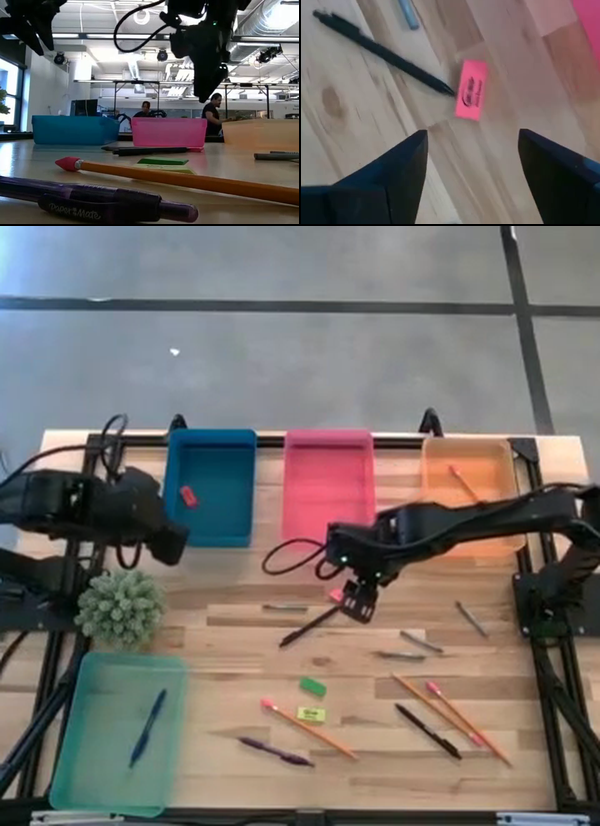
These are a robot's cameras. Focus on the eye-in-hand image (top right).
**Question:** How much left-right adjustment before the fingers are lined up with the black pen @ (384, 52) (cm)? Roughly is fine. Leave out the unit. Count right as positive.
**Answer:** -7

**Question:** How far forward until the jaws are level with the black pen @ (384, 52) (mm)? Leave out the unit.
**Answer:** 105

